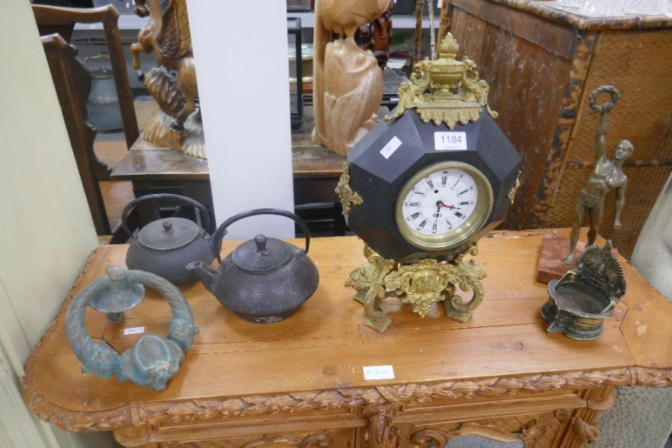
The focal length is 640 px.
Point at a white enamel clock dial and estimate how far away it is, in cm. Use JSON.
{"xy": [443, 205], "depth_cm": 79.1}
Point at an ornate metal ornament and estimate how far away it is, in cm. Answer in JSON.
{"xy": [417, 286], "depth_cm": 85.9}
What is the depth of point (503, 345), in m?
0.86
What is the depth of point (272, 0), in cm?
90.2
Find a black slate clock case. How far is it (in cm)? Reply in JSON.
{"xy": [412, 160], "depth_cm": 74.7}
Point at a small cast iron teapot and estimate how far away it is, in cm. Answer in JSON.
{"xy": [261, 274], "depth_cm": 84.9}
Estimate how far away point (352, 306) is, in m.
0.92
